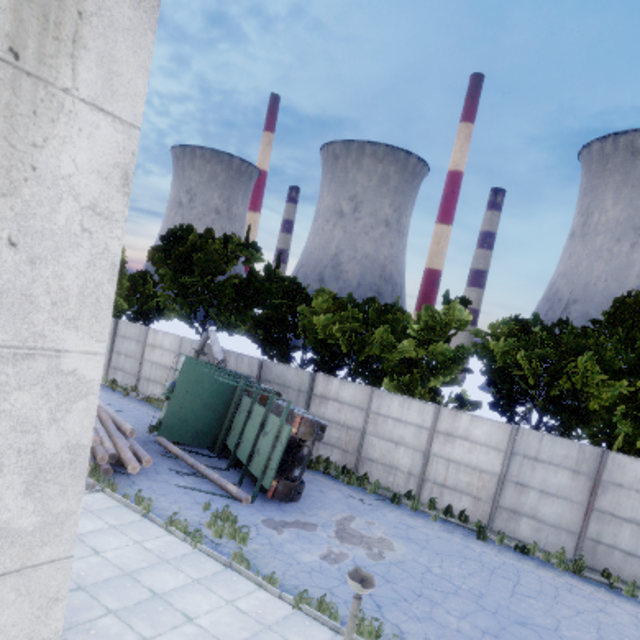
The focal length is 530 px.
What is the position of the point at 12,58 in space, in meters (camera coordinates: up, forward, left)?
(1.24, 2.69, 1.50)

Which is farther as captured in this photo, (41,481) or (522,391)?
(522,391)

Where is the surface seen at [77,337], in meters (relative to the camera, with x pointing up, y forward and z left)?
(-0.12, 3.13, 1.46)

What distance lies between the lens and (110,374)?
1196 inches

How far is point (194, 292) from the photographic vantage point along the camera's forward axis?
2953 cm

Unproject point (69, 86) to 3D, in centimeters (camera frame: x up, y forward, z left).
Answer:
(121, 294, 133)

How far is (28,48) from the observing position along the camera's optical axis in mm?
2750

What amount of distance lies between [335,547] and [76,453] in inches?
464

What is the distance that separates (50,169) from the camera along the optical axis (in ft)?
9.49

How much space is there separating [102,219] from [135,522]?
11462 millimetres

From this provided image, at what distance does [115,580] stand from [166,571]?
1091 millimetres

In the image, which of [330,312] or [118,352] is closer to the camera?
[330,312]

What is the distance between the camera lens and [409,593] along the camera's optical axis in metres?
11.8

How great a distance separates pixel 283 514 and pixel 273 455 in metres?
1.79

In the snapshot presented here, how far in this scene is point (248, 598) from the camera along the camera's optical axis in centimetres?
1011

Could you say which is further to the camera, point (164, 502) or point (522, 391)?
point (522, 391)

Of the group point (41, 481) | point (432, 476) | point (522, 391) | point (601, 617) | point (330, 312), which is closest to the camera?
point (41, 481)

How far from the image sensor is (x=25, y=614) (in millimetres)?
3036

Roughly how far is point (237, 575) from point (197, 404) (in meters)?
9.72

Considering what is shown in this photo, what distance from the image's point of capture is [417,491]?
19108 millimetres

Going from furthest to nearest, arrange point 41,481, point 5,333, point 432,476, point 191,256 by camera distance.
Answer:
point 191,256, point 432,476, point 41,481, point 5,333

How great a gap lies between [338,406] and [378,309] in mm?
6094

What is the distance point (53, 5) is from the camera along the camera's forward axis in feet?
9.28
